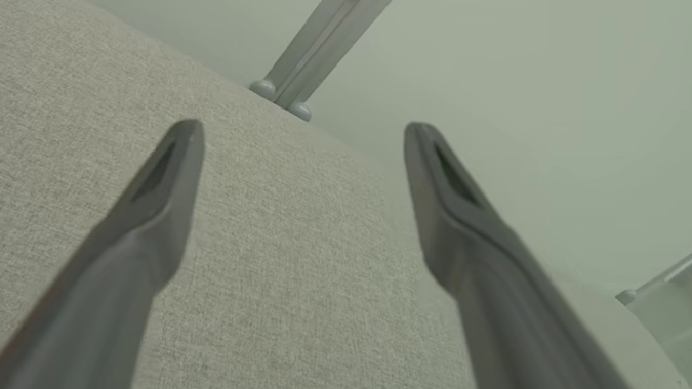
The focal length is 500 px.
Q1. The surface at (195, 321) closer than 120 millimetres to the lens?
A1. No.

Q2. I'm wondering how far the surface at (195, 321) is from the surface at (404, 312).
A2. Approx. 158 millimetres.

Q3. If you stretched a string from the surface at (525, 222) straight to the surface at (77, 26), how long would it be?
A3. Approx. 901 millimetres.

